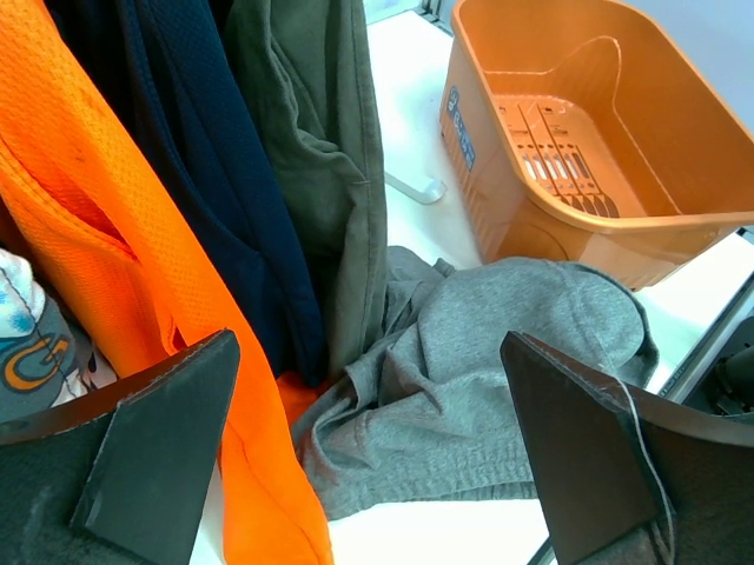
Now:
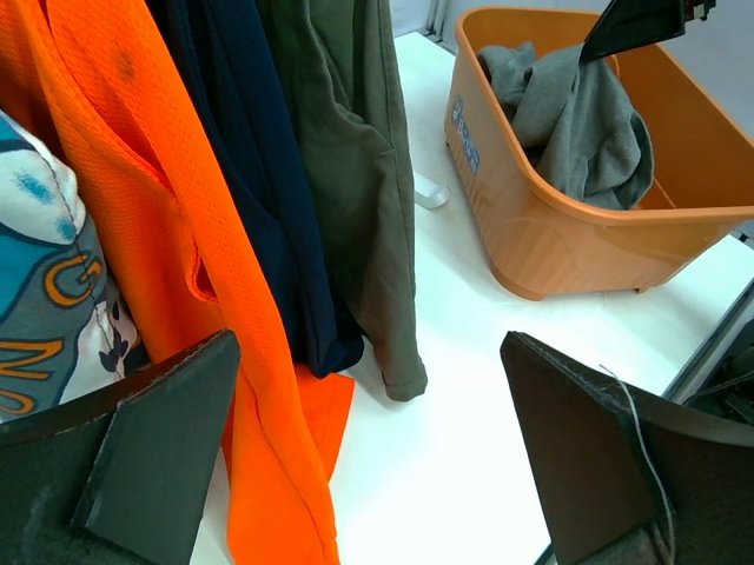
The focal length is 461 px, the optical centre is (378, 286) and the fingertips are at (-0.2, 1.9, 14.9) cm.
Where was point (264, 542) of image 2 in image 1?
[257, 559]
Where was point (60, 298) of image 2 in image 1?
[23, 384]
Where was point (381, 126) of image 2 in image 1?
[356, 155]
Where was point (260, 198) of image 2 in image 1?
[238, 233]
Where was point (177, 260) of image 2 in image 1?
[150, 318]
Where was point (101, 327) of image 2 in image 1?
[74, 394]
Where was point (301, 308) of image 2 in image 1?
[287, 325]
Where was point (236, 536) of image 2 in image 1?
[232, 552]
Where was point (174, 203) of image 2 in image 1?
[142, 271]
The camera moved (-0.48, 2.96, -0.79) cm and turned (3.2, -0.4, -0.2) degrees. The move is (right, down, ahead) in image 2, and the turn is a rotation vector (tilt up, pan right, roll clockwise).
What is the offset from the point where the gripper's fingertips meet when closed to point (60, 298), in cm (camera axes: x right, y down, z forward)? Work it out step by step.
Match in image 1: (23, 384)
Lens distortion: small
Corrected for the turn = (23, 384) rotated by (-3.2, 0.4, 0.2) degrees = (23, 409)
Parallax in y = 409 - 298 = 111 px
Pixels from centre = 409 - 286 = 123 px
Depth = (focal length * move down - pixels from centre * move ahead) / parallax = (461 * 2.96 - 123 * (-0.79)) / 111 = (1364.56 - (-97.17)) / 111 = 1461.73 / 111 = 13.2 cm
Right of the camera = (x - centre x) * depth / focal length = (60 - 378) * 13.2 / 461 = -9.1 cm
Down from the camera = (y - centre y) * depth / focal length = (298 - 286) * 13.2 / 461 = 0.3 cm
From the fingertips = (right, down, depth) - fingertips = (-9.1, 0.3, 13.2) - (-0.2, 1.9, 14.9) = (-8.9, -1.6, -1.7) cm
Is that point where the fingertips would close? no
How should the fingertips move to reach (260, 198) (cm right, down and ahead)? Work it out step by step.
Match in image 1: (238, 233)
Lens distortion: small
Corrected for the turn = (238, 233) rotated by (-3.2, 0.4, 0.2) degrees = (242, 259)
Parallax in y = 259 - 198 = 61 px
Pixels from centre = 259 - 286 = -27 px
Depth = (focal length * move down - pixels from centre * move ahead) / parallax = (461 * 2.96 - (-27) * (-0.79)) / 61 = (1364.56 - 21.33) / 61 = 1343.23 / 61 = 22.0 cm
Right of the camera = (x - centre x) * depth / focal length = (260 - 378) * 22.0 / 461 = -5.6 cm
Down from the camera = (y - centre y) * depth / focal length = (198 - 286) * 22.0 / 461 = -4.2 cm
From the fingertips = (right, down, depth) - fingertips = (-5.6, -4.2, 22.0) - (-0.2, 1.9, 14.9) = (-5.4, -6.1, 7.1) cm
Is that point where the fingertips would close? no
